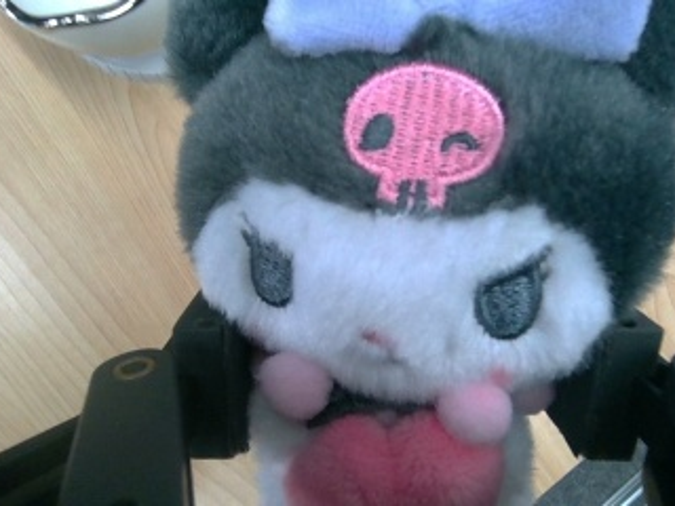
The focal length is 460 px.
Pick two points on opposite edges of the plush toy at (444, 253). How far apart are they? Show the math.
True span ~ 6.9 cm
Endpoints: (190, 253), (665, 253)
Span in pixels = 665 - 190 = 475 px
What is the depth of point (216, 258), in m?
0.07
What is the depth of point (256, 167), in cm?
6.3
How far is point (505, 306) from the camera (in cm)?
6.4
